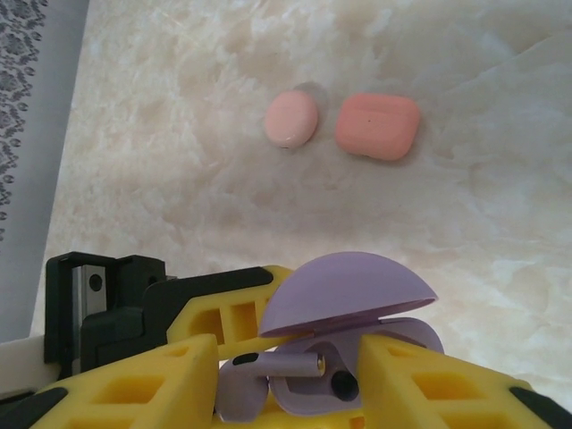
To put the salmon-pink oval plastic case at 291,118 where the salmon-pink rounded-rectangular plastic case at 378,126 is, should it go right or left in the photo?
right

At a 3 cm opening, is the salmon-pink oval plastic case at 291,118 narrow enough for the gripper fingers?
no

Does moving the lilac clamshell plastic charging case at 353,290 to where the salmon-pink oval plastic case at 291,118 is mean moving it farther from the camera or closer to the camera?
farther

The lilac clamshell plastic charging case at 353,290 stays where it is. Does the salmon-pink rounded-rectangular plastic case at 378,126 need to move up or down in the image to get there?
down

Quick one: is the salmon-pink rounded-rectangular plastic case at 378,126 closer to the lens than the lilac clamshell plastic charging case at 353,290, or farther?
farther

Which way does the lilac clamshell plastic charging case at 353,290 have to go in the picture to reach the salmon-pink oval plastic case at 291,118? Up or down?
up

